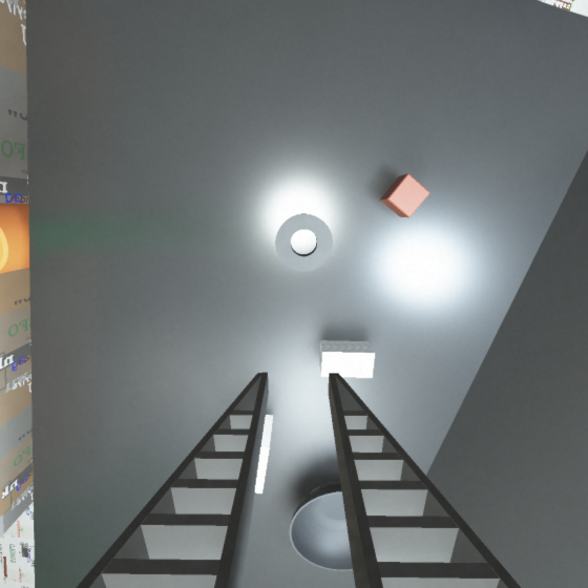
Figure out whether the block near (347, 358) or the bowl near (322, 529) is nearer the camera.
[A] the bowl
[B] the block
[B]

Figure out whether the point at (248, 100) or the point at (38, 355) is nearer the camera.
[A] the point at (38, 355)
[B] the point at (248, 100)
[B]

Figure out whether the point at (173, 372) or the point at (75, 138) is nearer the camera.
[A] the point at (173, 372)
[B] the point at (75, 138)
[B]

Figure out whether the point at (277, 327) or the point at (256, 542) is nearer the camera.
[A] the point at (256, 542)
[B] the point at (277, 327)
[B]

please estimate depth for the point at (165, 219)
[A] 355 mm
[B] 598 mm
[A]

How far apart, point to point, are the block near (347, 358) and the bowl near (322, 529)?
[A] 343 mm
[B] 183 mm
[A]

The point at (75, 138) is how far from the point at (173, 372)?
[A] 317 mm
[B] 167 mm
[A]

